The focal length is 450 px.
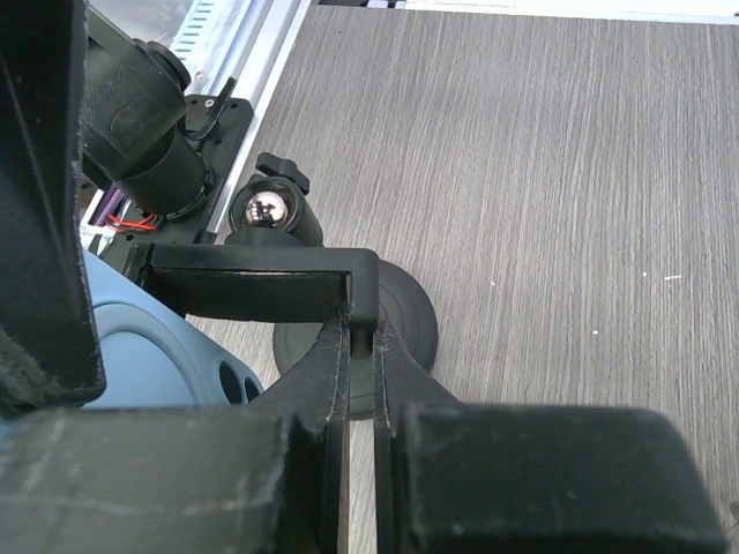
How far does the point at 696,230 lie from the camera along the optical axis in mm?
312

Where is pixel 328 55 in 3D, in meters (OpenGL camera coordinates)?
(-0.040, 0.207, -0.422)

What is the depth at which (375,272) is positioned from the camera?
131mm

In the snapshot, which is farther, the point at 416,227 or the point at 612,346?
the point at 416,227

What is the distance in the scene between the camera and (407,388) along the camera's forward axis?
88 millimetres

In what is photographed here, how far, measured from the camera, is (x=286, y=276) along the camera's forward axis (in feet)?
0.422

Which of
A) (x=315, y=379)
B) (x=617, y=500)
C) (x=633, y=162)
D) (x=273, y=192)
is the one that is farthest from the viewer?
(x=633, y=162)

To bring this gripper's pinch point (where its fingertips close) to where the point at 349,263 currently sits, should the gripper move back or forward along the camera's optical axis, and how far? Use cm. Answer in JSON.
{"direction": "back", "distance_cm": 2.0}

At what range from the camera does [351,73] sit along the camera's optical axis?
0.410 metres

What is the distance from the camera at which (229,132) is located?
1.283ft

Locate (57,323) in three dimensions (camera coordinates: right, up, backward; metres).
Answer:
(-0.045, -0.007, -0.064)

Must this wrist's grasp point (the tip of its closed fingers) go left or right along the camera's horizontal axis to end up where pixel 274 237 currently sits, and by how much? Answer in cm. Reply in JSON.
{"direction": "left", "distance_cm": 2.9}

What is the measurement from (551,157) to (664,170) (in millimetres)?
81

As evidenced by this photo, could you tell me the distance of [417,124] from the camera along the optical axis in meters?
0.378

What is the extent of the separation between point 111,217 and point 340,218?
18.8 cm

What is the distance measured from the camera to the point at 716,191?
1.053ft

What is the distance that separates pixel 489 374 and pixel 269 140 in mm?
265

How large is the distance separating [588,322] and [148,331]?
0.274 metres

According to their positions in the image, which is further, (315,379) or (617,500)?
(315,379)

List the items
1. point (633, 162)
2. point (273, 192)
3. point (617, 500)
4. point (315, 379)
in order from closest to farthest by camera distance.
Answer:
point (617, 500) → point (315, 379) → point (273, 192) → point (633, 162)

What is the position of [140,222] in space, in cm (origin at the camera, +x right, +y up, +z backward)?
(-18.4, 4.3, -35.9)

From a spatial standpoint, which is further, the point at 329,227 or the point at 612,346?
the point at 329,227

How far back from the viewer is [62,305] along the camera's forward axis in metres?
0.065

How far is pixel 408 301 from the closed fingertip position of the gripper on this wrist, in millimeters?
162

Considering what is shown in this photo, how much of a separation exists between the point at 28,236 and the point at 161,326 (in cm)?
5.5

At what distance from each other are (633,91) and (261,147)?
12.24 inches

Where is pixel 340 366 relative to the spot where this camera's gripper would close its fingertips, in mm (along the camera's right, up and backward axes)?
(-4, -2, 48)
